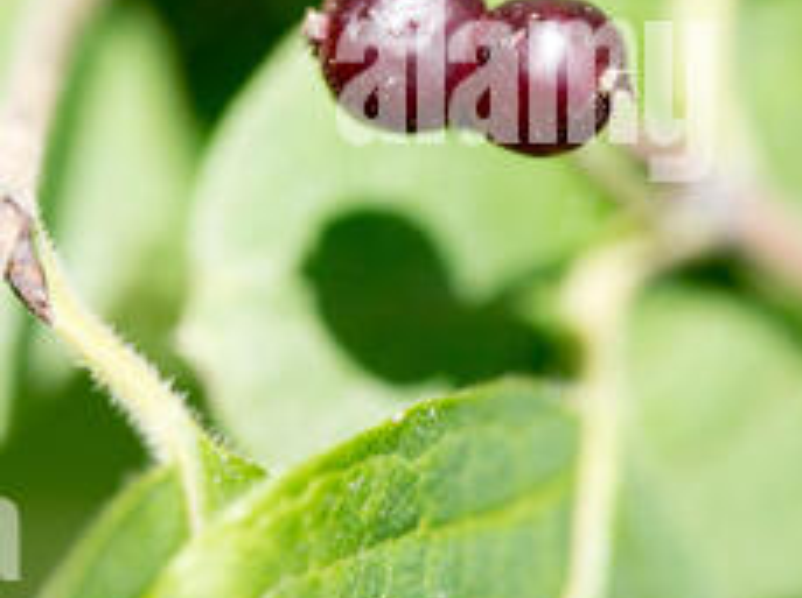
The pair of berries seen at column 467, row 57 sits 156 millimeters from the camera.
